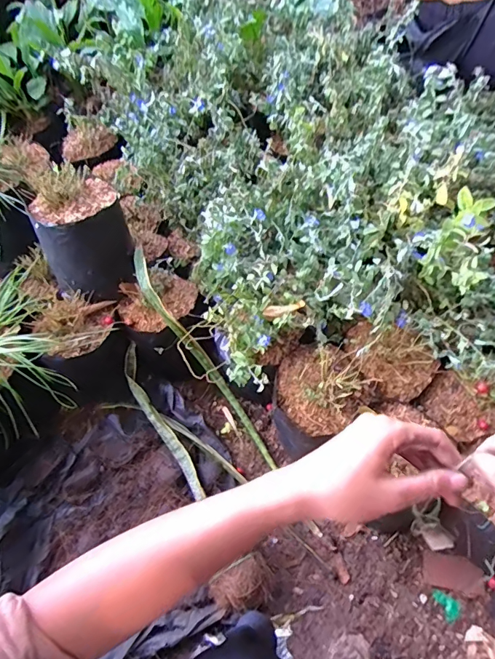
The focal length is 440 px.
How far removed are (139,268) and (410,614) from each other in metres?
0.664

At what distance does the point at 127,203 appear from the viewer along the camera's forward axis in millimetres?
937

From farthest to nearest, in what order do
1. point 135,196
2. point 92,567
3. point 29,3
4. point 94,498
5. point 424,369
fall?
point 29,3, point 135,196, point 94,498, point 424,369, point 92,567

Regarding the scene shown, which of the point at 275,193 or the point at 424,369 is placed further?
the point at 275,193

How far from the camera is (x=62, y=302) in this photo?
76.4 centimetres

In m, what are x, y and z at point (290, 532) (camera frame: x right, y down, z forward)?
(0.070, 0.329, 0.709)

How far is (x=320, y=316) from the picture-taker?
0.674 meters

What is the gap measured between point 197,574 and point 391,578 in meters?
0.475

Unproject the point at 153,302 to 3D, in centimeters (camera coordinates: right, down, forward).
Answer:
(-15.7, -4.6, 73.0)

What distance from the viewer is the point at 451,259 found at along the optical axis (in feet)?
2.049

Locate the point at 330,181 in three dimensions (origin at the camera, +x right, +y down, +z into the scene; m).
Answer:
(0.137, -0.243, 0.718)

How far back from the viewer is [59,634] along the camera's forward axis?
0.920ft

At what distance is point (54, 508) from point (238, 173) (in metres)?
0.684

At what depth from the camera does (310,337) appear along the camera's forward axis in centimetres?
71.6

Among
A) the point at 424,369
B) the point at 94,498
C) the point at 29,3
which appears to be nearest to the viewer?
the point at 424,369

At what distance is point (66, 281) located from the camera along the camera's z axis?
0.758m

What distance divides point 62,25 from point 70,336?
89.3 centimetres

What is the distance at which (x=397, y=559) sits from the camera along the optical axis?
0.667 meters

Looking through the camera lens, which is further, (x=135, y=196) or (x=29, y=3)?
(x=29, y=3)

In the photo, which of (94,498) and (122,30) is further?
(122,30)

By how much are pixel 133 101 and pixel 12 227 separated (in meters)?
0.399

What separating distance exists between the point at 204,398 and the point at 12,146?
73.0 cm

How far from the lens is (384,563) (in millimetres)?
667
